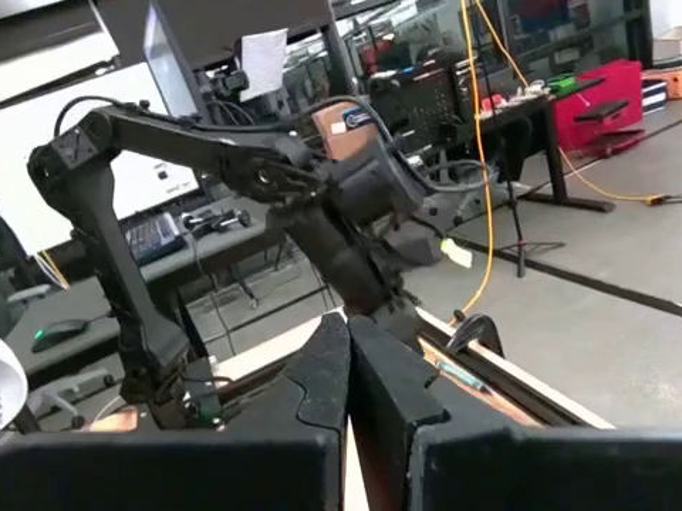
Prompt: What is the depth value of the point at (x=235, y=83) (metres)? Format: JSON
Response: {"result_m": 1.254}

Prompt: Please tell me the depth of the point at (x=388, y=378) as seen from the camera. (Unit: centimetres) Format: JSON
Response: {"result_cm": 7.3}

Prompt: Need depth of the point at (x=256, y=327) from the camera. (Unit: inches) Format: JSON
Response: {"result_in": 111.3}

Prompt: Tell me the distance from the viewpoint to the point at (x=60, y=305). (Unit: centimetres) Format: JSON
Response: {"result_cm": 119.1}

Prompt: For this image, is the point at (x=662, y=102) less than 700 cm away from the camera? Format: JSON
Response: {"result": true}

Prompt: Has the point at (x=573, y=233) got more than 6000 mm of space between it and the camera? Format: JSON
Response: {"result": false}

